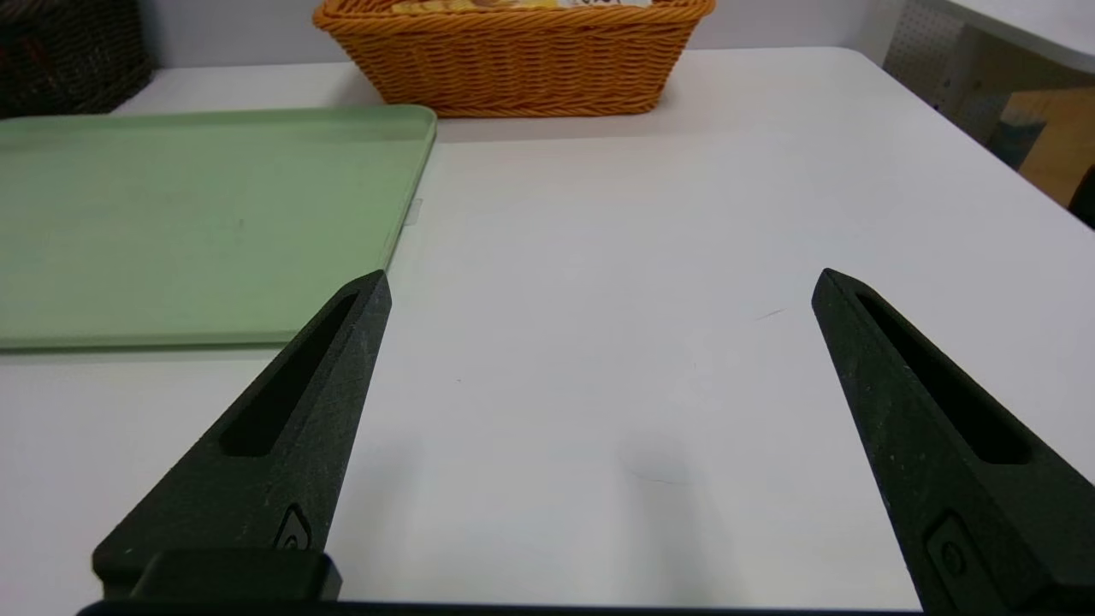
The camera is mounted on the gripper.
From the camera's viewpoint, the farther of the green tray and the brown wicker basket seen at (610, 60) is the brown wicker basket.
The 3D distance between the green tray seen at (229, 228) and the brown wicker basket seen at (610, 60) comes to 282 millimetres.
